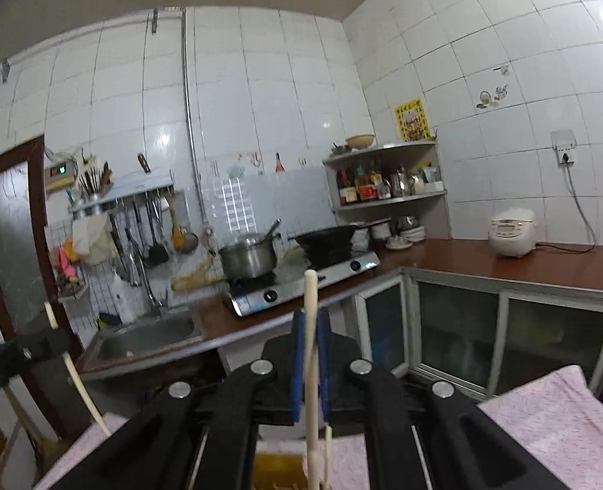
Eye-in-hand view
Q: Find the distance between the spot at [129, 109] and the camera. (in centimetres) Answer in JSON.
A: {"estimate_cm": 111}
Q: Estimate depth: the spot at [514, 127]. (in centimetres) Answer in JSON.
A: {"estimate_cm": 96}
Q: Would you say the spot at [394, 270] or the spot at [338, 76] is farther from the camera? Answer in JSON.
A: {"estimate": "spot at [338, 76]"}
Q: How far away does the spot at [455, 106] sit from the point where this was shot (centimetres)? Answer in JSON.
A: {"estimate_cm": 123}
Q: Tell me the distance from the viewpoint to the spot at [404, 163]. (in centimetres) Answer in JSON.
A: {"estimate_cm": 163}
Q: What distance separates the spot at [227, 169] from the camera (centimetres)? Answer in JSON.
A: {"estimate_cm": 140}
